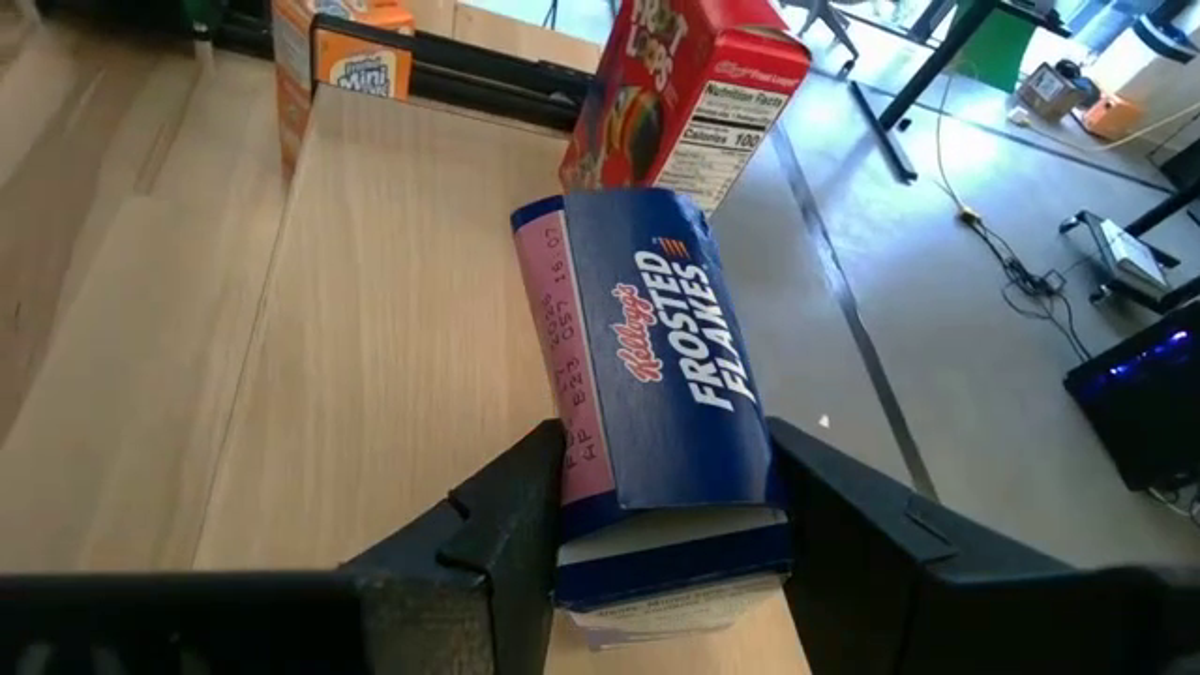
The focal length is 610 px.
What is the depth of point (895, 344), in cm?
201.2
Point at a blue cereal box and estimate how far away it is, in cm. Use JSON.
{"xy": [677, 546], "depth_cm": 8.7}
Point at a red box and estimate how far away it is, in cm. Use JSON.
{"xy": [702, 72], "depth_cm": 20.1}
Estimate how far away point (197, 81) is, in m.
0.46
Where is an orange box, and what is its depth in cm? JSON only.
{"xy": [364, 66], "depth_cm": 39.1}
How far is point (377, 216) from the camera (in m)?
0.25
